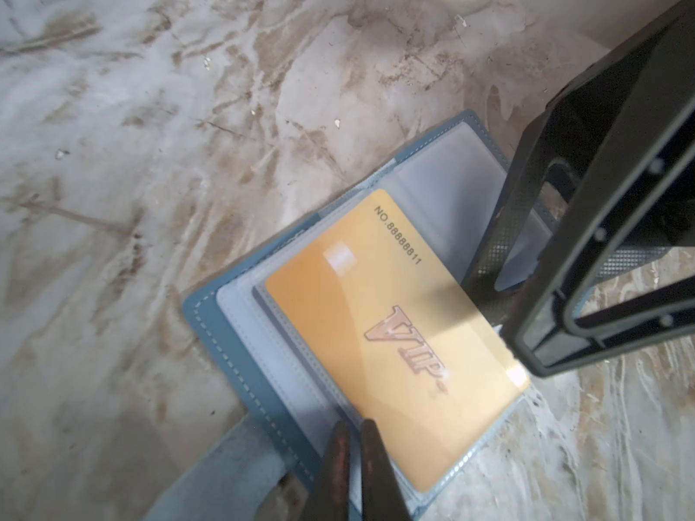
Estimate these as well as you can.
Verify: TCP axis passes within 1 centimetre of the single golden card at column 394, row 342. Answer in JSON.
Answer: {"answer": false}
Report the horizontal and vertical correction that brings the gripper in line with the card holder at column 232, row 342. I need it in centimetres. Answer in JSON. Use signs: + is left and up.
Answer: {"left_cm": 3.9, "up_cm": 2.5}
